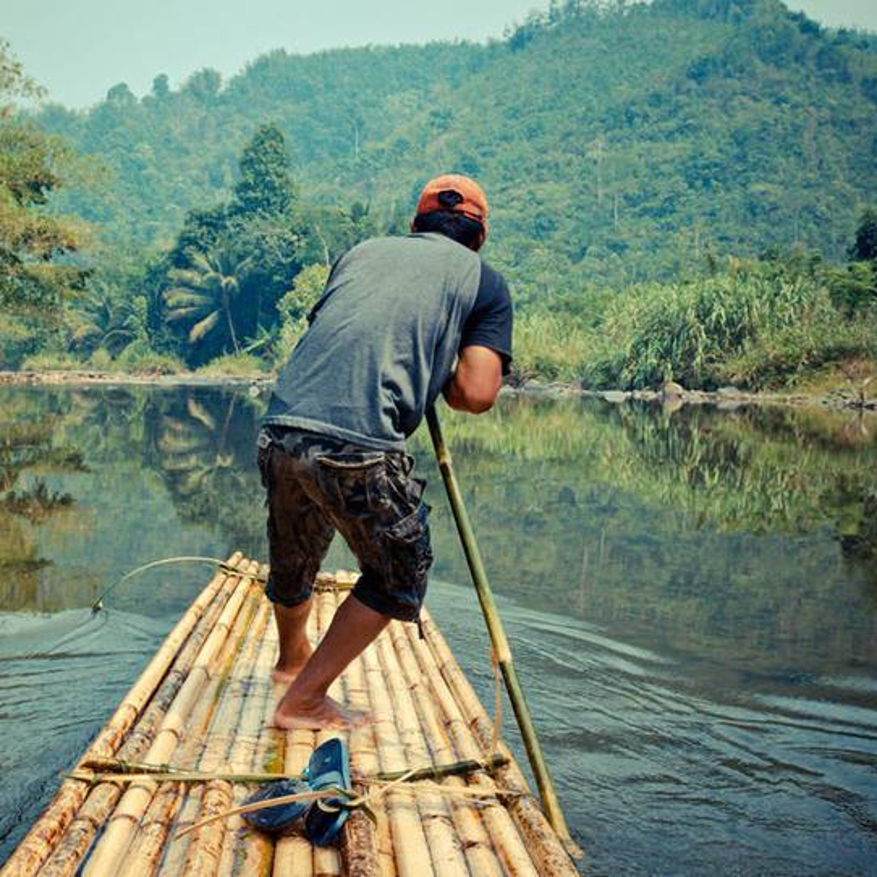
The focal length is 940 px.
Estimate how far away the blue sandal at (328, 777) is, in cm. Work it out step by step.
Edges: (327, 740), (328, 845)
Physical span ≈ 22.6 cm
Apparent span = √((328 − 327)² + (845 − 740)²) = 105 px
Distance = focal length × physical span / apparent span = 940 × 22.6 / 105 = 202.3 cm
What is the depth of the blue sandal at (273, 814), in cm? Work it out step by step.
Edges: (244, 804), (310, 804)
Physical span ≈ 13.9 cm
Apparent span = 310 − 244 = 66 px
Distance = focal length × physical span / apparent span = 940 × 13.9 / 66 = 198.0 cm
